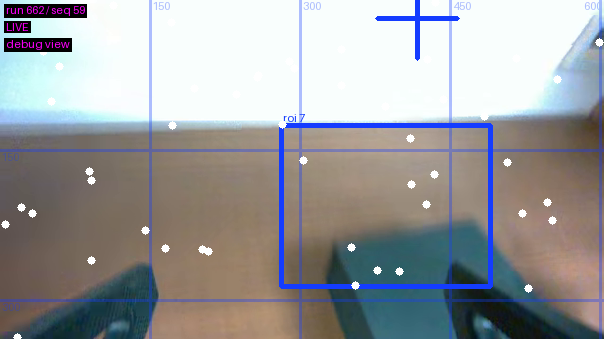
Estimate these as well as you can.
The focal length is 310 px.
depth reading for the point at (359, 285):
32.5 centimetres
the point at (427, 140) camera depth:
71.4 centimetres
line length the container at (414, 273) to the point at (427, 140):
44.7 centimetres
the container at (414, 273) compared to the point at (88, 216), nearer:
the container at (414, 273)
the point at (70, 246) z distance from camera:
41.4 centimetres
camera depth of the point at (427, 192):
57.5 centimetres
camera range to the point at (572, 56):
73.2 centimetres
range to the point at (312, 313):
38.0 centimetres
